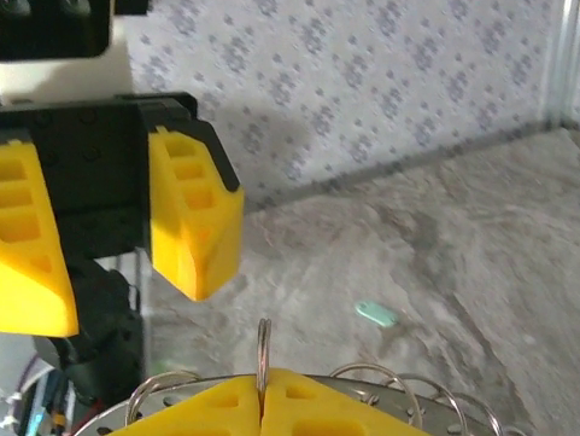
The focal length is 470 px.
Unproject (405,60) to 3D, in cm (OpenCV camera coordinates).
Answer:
(17.7, -24.2, 73.9)

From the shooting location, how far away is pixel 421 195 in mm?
703

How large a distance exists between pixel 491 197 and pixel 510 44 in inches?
11.01

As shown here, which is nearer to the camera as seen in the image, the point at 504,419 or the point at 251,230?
the point at 504,419

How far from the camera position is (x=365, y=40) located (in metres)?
0.704

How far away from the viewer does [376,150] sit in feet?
2.641

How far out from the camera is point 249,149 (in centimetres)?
73.7

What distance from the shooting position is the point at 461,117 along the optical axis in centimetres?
82.1

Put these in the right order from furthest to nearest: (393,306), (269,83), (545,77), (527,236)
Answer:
(545,77) → (269,83) → (527,236) → (393,306)

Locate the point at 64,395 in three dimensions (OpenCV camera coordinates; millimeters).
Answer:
(-237, 187, 477)

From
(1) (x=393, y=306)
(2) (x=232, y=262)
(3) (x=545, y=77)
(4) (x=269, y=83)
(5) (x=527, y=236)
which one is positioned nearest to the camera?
(2) (x=232, y=262)

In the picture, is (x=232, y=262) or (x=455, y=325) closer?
(x=232, y=262)

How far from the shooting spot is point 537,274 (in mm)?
533

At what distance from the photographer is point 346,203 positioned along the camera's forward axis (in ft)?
2.342

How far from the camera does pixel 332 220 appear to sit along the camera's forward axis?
68.2cm

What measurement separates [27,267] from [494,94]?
84.0 cm

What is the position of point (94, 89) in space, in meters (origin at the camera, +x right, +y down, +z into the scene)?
(-0.079, -0.052, 0.184)

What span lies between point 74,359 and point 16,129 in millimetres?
308

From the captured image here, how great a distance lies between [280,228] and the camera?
68.3 cm

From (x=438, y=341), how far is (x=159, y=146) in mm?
396

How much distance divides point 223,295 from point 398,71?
1.446 ft

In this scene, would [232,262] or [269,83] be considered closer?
[232,262]

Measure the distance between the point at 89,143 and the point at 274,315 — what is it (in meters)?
0.390
